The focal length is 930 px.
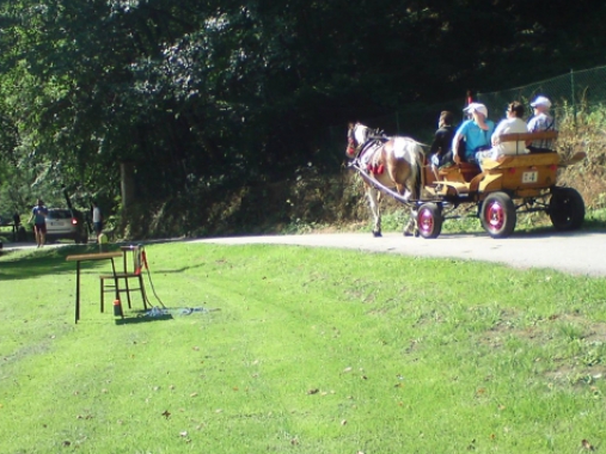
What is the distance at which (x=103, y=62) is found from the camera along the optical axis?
33379 millimetres

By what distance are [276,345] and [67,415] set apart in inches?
112

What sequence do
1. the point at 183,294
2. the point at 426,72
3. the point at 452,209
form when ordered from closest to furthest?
the point at 183,294 < the point at 452,209 < the point at 426,72

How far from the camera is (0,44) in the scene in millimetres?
34292

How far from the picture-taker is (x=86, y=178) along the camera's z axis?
142 feet

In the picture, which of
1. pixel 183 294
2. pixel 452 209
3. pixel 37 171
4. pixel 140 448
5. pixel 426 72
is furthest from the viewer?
pixel 37 171

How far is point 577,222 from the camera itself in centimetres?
1547

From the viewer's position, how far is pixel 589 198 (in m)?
17.6

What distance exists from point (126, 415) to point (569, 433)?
12.4 feet

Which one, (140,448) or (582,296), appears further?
(582,296)

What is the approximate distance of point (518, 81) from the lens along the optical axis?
27887 millimetres

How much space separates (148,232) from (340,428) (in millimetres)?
29487

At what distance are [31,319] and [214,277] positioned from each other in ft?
15.8

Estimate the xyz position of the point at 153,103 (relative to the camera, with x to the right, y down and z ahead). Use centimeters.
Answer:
(-503, -418, 3155)

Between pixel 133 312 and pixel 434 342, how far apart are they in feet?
20.9

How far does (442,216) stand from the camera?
17350 millimetres

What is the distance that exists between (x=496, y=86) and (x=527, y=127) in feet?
43.1

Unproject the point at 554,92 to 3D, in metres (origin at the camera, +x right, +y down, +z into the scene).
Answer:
(5.59, -2.99, 20.49)

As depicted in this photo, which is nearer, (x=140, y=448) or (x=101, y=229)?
(x=140, y=448)

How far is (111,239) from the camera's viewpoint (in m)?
38.4

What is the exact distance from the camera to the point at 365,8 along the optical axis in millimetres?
28136

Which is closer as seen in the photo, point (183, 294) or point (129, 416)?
point (129, 416)

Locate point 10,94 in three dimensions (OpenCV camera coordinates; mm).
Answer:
(-11471, -5187, 36897)
